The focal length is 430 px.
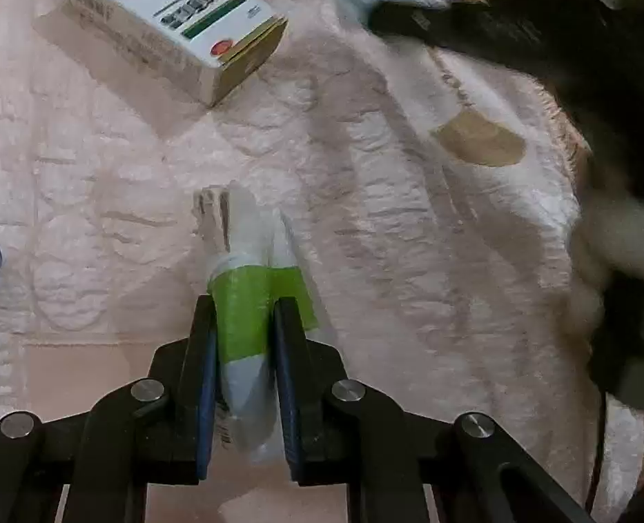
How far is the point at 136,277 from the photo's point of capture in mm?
137

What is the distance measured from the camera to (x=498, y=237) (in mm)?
205

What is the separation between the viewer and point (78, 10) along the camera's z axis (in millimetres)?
161

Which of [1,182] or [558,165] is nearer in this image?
[1,182]

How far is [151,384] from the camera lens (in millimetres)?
80

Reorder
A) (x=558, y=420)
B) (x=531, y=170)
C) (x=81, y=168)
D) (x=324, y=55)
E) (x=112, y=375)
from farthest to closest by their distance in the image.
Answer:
1. (x=531, y=170)
2. (x=324, y=55)
3. (x=558, y=420)
4. (x=81, y=168)
5. (x=112, y=375)

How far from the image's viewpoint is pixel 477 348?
17.2 centimetres

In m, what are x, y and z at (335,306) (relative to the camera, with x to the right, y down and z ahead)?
(0.005, 0.017, 0.159)

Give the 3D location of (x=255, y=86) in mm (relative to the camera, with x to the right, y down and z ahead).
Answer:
(-30, -82, 186)

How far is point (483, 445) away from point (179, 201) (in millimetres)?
132

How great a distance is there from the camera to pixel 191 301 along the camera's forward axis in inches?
5.56

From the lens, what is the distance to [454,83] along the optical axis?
23.9 centimetres

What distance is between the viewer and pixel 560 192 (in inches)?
9.64

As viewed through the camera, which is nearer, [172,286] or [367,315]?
[172,286]

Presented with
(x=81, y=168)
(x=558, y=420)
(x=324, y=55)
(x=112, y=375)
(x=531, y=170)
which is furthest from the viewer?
(x=531, y=170)

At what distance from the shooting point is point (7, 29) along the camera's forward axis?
0.14 m

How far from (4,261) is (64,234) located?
25mm

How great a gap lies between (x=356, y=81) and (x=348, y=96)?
0.043 ft

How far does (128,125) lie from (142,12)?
2.04 inches

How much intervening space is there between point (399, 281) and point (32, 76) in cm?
18.4

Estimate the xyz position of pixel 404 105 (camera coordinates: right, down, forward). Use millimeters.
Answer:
(47, -83, 217)

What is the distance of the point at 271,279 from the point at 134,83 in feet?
0.39
